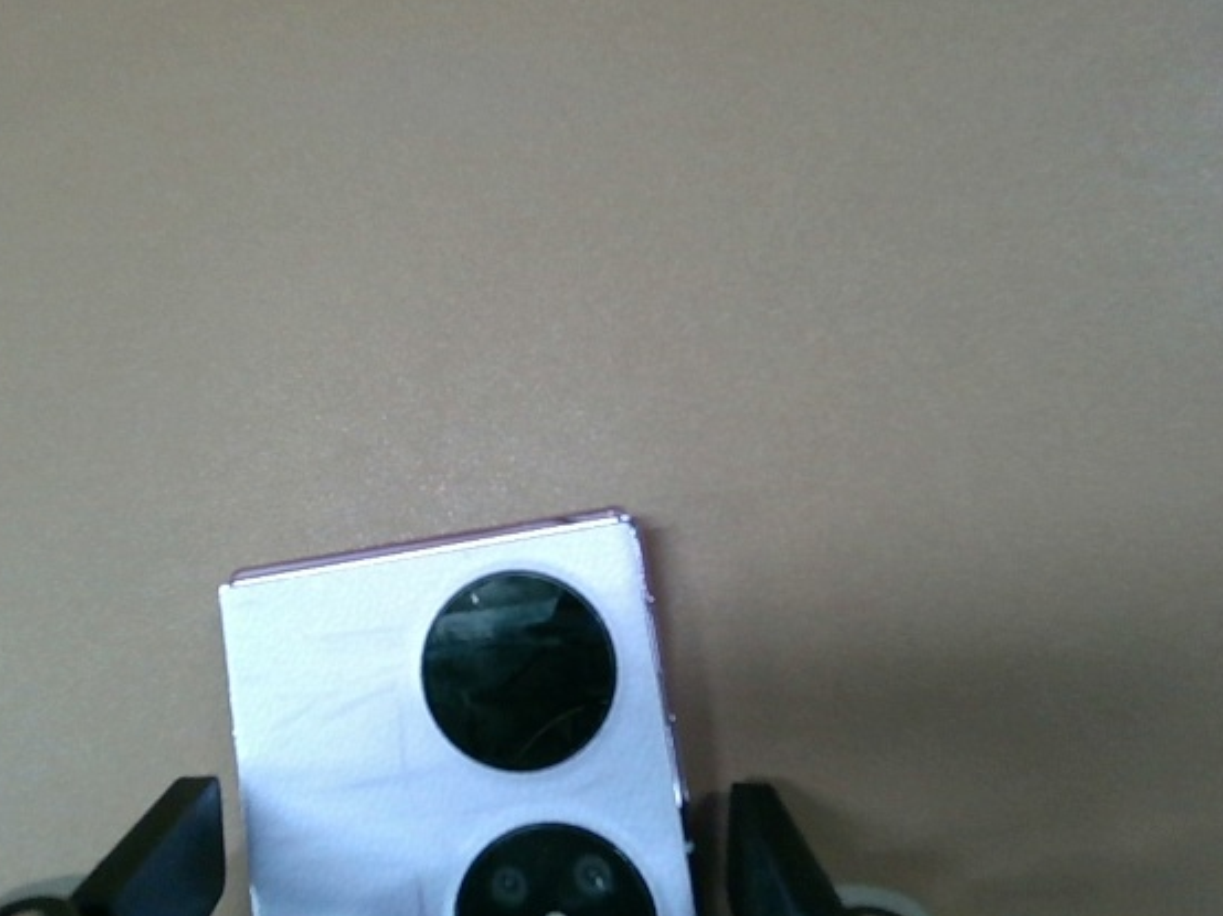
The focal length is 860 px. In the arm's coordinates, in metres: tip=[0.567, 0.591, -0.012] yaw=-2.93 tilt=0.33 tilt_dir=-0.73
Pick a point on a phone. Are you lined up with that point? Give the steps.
Phone: pixel (466, 780)
Going straight down, the gripper lands at: (481, 804)
Error right in the picture ≈ 0.005 m
Error up in the picture ≈ 0.009 m
Picture right, in the arm's axes = (cos(yaw), sin(yaw)) = (cos(-2.93), sin(-2.93)) = (-0.978, -0.210)
Picture up, in the arm's axes = (-sin(yaw), cos(yaw)) = (0.210, -0.978)
Move = error right × picture right + error up × picture up = 0.005 × (-0.978, -0.210) + 0.009 × (0.210, -0.978) = (-0.003, -0.010) m
New position = tip + move = (0.567, 0.591) + (-0.003, -0.010) = (0.564, 0.581) m
Distance to move = √((-0.003)² + (-0.010)²) = 0.010 m
Lined up (within 0.02 m)? 0.010 < 0.02, so yes
